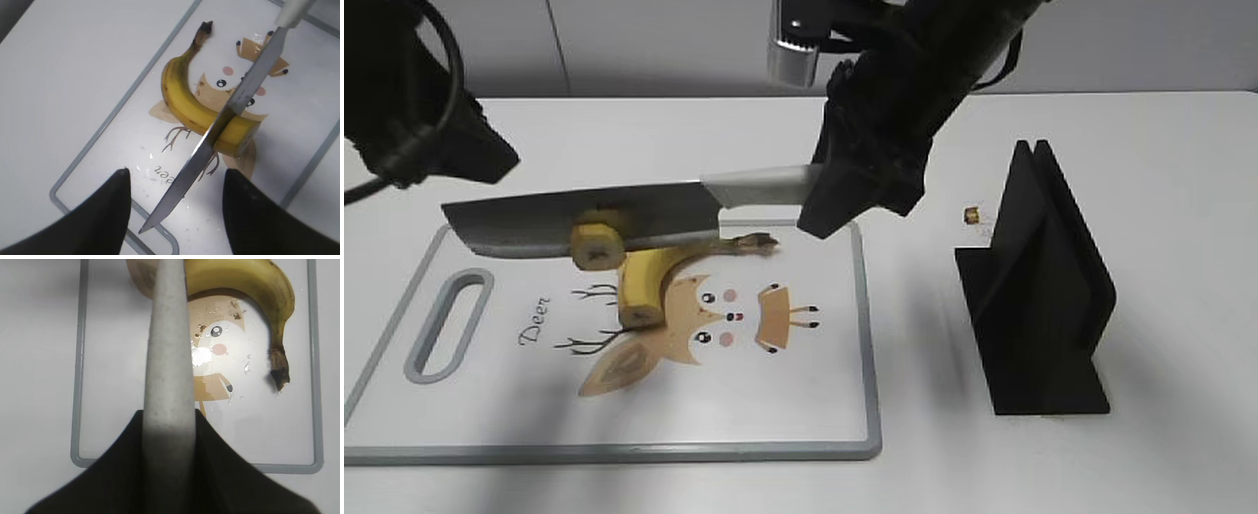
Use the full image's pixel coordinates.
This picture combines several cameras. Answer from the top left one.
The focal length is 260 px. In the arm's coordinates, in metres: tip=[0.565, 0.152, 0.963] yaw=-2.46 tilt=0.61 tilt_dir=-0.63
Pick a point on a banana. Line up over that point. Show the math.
Banana: pixel (199, 108)
Going straight down, the gripper lands at: (201, 184)
Error right in the image ≈ 0.002 m
Error up in the image ≈ 0.078 m
Image right, in the arm's axes = (cos(yaw), sin(yaw)) = (cos(-2.46), sin(-2.46)) = (-0.777, -0.630)
Image up, in the arm's axes = (-sin(yaw), cos(yaw)) = (0.630, -0.777)
Move = error right × image right + error up × image up = 0.002 × (-0.777, -0.630) + 0.078 × (0.630, -0.777) = (0.048, -0.062) m
Goal = tip + move = (0.565, 0.152) + (0.048, -0.062) = (0.613, 0.090) m
Length of the move = √(0.048² + (-0.062)²) = 0.078 m
Lined up before moving (within 0.02 m)? 0.078 ≥ 0.02, so no
